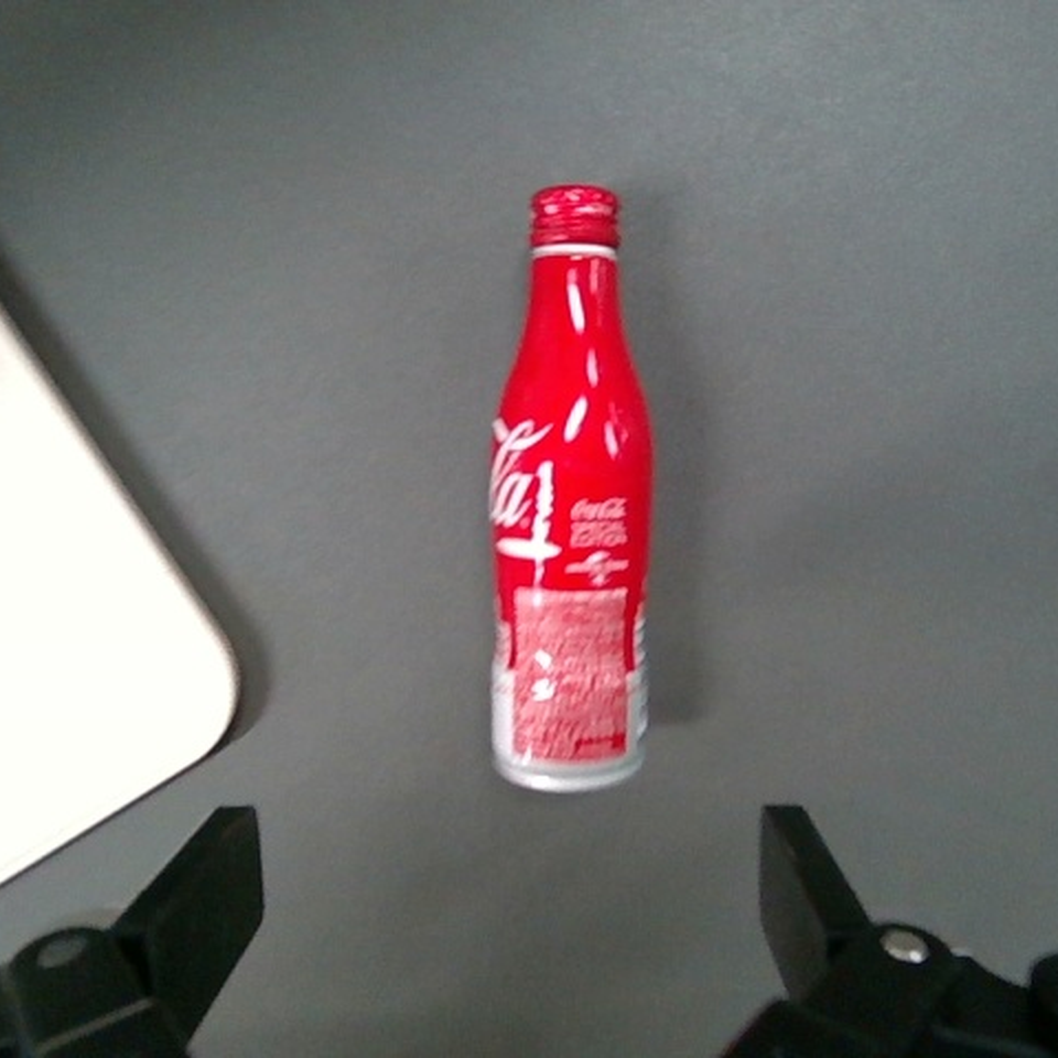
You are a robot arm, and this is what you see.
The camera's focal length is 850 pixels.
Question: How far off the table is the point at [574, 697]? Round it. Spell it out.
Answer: Five centimetres.

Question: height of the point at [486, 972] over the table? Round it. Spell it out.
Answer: Zero centimetres.

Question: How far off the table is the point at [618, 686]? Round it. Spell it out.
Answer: Five centimetres.

